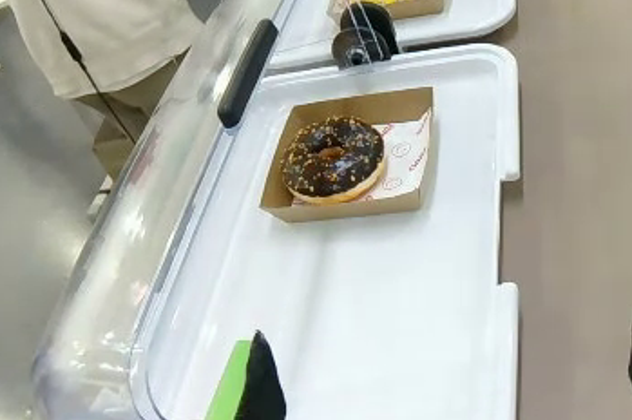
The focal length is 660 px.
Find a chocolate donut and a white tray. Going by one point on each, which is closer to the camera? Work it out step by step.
Chocolate donut: at (335, 160), depth ≈ 56.1 cm
White tray: at (388, 319), depth ≈ 46.2 cm
Depths: 46.2 < 56.1
Closer to the camera: white tray
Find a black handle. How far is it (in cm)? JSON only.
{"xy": [256, 53], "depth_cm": 40.0}
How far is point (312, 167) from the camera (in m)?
0.561
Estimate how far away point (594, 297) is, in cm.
43.4
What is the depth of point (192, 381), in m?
0.465
